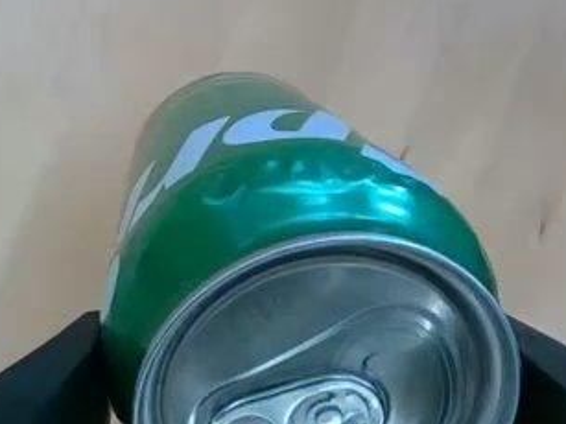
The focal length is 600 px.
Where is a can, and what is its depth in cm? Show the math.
Position in the image: (312, 353)
Endpoints: (104, 315), (504, 315)
Size in the image = 504 - 104 = 400 px
Physical size ≈ 5.5 cm
Distance from the camera = focal length · physical size / size in the image = 600 · 5.5 / 400 = 8.2 cm
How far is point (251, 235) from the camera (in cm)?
7.5
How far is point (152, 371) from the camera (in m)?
0.078
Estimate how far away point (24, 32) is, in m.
0.243
